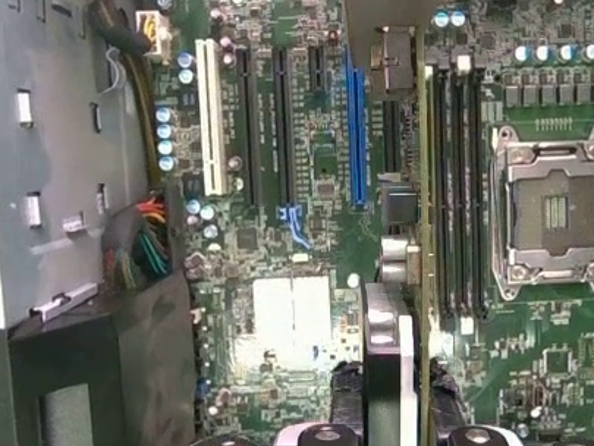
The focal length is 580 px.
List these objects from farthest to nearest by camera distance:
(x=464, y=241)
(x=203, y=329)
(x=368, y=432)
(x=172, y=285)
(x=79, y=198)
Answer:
(x=203, y=329)
(x=464, y=241)
(x=172, y=285)
(x=79, y=198)
(x=368, y=432)

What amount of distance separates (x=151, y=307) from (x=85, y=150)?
0.255 feet

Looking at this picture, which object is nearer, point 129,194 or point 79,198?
point 79,198

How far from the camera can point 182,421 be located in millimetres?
314

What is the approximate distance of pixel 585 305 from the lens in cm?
33.1

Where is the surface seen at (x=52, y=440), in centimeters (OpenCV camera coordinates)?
(-9.0, 8.0, 22.5)

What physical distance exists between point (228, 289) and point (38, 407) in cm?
14.4

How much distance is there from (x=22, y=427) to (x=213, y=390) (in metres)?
0.155

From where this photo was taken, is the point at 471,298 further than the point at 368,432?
Yes

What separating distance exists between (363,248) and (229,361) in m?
0.105

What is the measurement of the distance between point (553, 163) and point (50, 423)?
0.913 feet

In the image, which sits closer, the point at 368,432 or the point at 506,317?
the point at 368,432

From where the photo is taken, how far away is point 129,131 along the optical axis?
0.324 m

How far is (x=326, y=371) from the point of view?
35.1cm

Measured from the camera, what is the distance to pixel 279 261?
345mm

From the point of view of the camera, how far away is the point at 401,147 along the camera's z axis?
329 mm

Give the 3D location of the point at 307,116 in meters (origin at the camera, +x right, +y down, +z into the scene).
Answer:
(0.006, -0.061, 0.334)

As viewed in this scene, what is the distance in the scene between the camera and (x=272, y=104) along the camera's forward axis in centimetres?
33.5

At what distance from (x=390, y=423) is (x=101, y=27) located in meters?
0.228

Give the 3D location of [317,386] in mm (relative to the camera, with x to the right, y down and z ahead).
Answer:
(13, 99, 352)

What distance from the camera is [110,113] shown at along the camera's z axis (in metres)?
0.303

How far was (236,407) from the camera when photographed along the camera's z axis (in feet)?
1.170

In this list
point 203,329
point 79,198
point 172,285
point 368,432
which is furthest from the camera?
point 203,329
